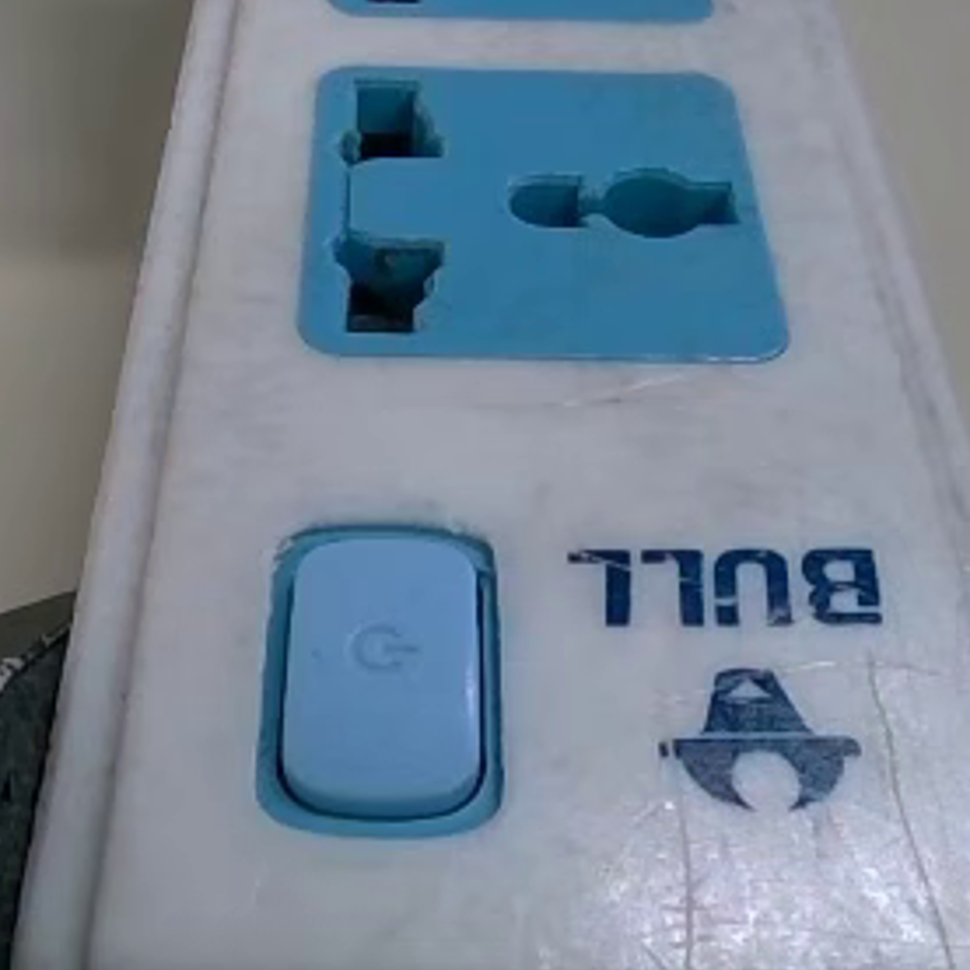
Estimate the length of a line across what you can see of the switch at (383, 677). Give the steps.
True size: about 1.1 cm
Endpoints: (285, 677), (481, 677)
Size in the image = 481 - 285 = 196 px
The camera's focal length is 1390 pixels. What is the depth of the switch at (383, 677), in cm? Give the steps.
Distance from the camera = focal length * true size / size in the image = 1390 * 1.1 / 196 = 7.8 cm
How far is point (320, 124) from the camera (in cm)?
10.8
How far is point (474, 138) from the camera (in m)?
0.105
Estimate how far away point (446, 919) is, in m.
0.068
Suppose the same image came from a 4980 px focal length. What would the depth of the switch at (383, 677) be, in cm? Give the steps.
Distance from the camera = focal length * true size / size in the image = 4980 * 1.1 / 196 = 27.9 cm
